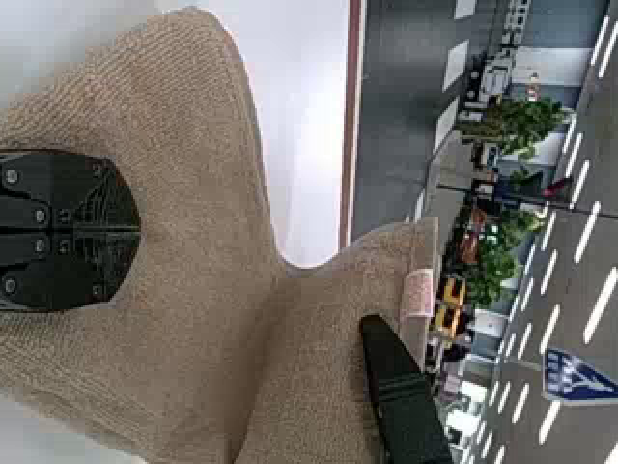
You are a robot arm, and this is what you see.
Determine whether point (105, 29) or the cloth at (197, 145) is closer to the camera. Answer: point (105, 29)
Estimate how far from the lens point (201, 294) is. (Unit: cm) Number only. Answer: 27.0
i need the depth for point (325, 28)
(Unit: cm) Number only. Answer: 38.3
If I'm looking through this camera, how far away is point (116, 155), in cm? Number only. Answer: 19.7
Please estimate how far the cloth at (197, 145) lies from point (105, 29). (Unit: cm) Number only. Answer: 7.4
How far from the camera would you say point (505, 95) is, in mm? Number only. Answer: 7926
